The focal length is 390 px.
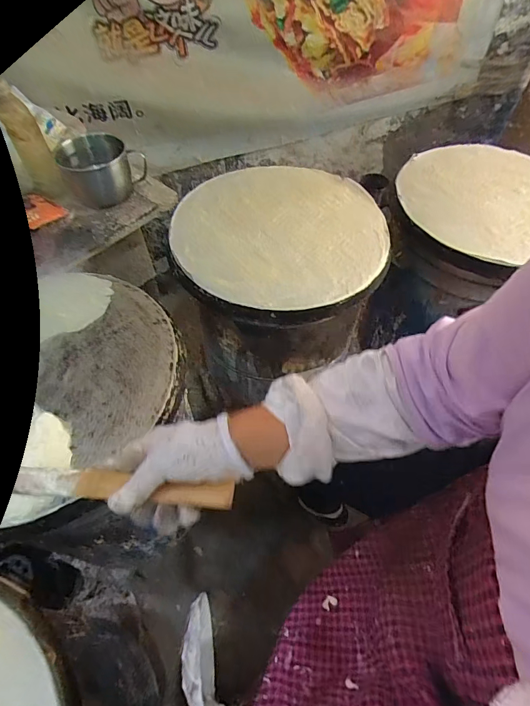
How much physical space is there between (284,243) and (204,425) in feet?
1.256

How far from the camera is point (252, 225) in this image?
0.705 m

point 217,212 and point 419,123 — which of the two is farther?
point 419,123

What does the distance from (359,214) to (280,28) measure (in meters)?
0.659

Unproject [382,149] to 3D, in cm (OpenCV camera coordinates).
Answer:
(41.2, -71.7, 137.7)

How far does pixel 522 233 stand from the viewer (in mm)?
706

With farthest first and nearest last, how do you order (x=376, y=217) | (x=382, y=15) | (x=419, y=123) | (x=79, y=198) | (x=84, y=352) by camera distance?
(x=419, y=123)
(x=382, y=15)
(x=79, y=198)
(x=376, y=217)
(x=84, y=352)

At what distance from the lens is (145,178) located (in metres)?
0.912

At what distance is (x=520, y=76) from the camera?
1318 millimetres

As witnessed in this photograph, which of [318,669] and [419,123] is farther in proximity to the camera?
[419,123]

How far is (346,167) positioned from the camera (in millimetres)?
1390

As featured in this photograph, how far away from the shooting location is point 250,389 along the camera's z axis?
87.3 centimetres

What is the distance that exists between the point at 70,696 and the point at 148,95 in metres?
1.220

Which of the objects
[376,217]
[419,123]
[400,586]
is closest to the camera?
[400,586]

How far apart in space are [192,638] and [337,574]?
295 millimetres

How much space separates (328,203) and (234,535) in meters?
0.867

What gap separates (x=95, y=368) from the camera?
0.523 meters

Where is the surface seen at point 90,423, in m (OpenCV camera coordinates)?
(-0.216, 0.087, 0.486)

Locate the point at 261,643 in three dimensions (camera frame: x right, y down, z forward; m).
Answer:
(-0.008, 0.681, 0.918)

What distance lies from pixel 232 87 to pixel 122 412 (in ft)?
3.329

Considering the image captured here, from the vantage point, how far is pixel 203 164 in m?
1.233

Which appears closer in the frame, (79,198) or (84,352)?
(84,352)

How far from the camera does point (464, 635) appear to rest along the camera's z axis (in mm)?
340
